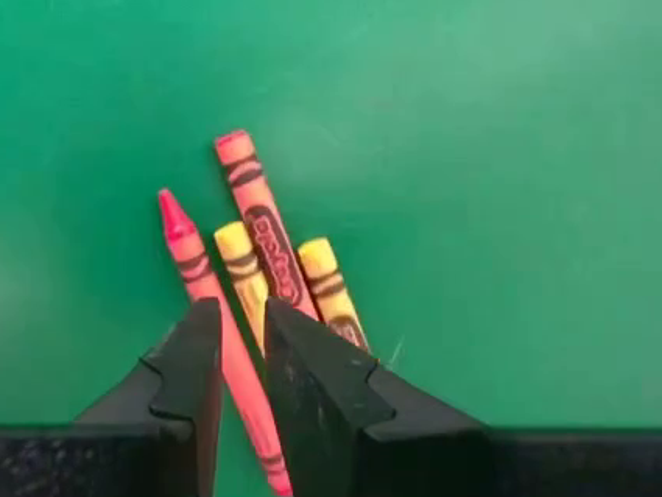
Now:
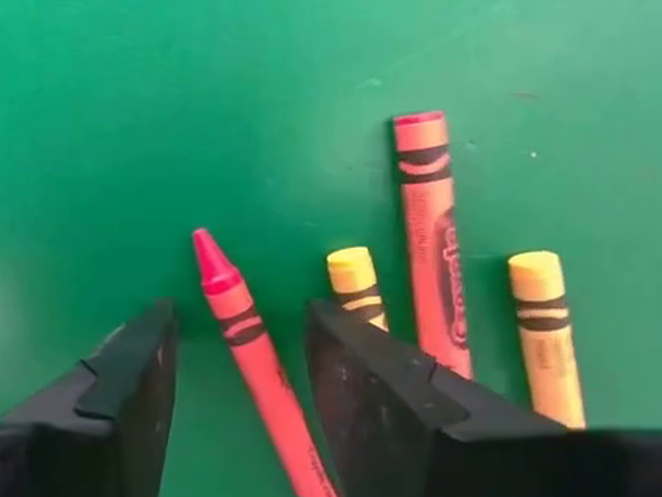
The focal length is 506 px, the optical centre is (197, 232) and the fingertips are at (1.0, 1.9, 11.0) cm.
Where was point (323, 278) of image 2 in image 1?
[214, 247]
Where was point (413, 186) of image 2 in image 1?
[239, 186]
